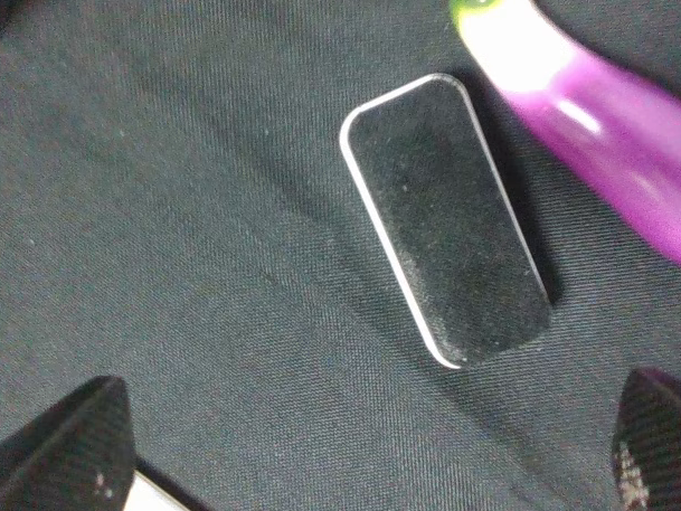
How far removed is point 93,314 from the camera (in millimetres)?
338

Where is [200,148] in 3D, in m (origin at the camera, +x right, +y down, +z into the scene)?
(-0.066, -0.051, 0.324)

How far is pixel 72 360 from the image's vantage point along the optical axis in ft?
1.121

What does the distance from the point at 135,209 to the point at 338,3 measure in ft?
0.447

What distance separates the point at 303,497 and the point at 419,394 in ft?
0.263

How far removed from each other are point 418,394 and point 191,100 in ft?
0.592

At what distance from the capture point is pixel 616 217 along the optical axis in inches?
12.84

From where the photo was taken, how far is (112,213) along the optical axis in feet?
1.081

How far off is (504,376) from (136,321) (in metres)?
0.184

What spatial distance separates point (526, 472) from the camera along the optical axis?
0.344 metres

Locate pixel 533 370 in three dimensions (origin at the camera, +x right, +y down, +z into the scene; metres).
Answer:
(0.095, 0.057, 0.337)

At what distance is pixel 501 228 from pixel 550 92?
63 millimetres

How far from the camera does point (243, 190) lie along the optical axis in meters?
0.326

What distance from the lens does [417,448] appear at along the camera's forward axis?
0.345 m

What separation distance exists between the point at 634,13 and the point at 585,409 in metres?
0.190

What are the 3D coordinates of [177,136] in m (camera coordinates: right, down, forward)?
(-0.077, -0.056, 0.323)

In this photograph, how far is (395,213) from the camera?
0.302 m

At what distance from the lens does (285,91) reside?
0.320 meters
